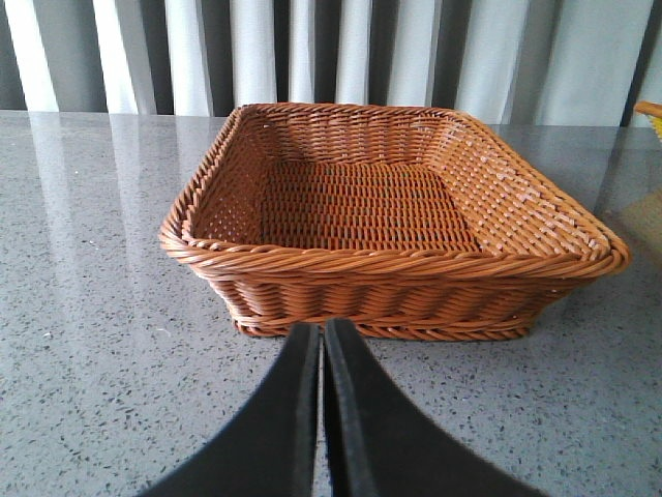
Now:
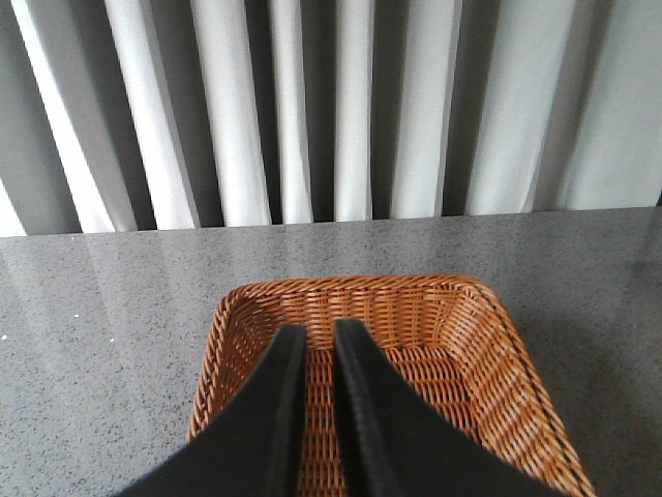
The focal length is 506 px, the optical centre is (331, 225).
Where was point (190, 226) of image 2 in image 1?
[205, 113]
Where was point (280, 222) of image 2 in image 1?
hidden
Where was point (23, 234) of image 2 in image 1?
[56, 110]
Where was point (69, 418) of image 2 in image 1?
[99, 186]
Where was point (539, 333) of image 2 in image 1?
hidden
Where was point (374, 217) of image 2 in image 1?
hidden
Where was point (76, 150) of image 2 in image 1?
[113, 24]
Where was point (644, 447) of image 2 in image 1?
hidden
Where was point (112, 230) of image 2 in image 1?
[135, 111]
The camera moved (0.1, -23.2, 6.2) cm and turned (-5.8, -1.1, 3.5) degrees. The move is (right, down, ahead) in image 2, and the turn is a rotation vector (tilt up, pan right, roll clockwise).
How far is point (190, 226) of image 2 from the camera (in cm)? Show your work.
In image 1: (205, 113)
Lens distortion: small
Without the rotation = (205, 113) rotated by (5.8, 1.1, -3.5) degrees = (204, 66)
Disparity in y = 66 − 226 = -160 px
Pixels from centre = 66 − 225 = -159 px
Depth = (focal length × move down − pixels from centre × move ahead) / disparity = (506 × (-23.2) − (-159) × 6.2) / (-160) = (-11739.2 − (-985.8)) / (-160) = -10753.4 / (-160) = 67.2 cm
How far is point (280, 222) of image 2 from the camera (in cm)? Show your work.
In image 1: hidden, so can't triangulate
Depth by eye ≈ 69.9 cm
